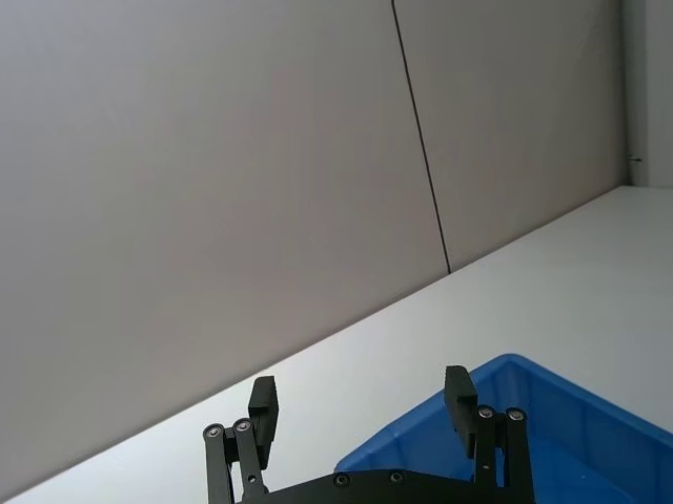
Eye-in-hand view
[INFO] the spot at 544,62 camera range: 64 cm.
[INFO] camera-to-spot at 474,183 distance: 64 cm.
[INFO] real distance the spot at 609,421 to the spot at 72,395: 50 cm.
[INFO] the spot at 514,326 or the spot at 609,421 in front: The spot at 609,421.
[INFO] est. distance the spot at 474,183 to the spot at 514,326: 25 cm.
[INFO] more distant of the spot at 400,24 / the spot at 72,395: The spot at 400,24.
[INFO] the spot at 429,435 observed depth: 31 cm.
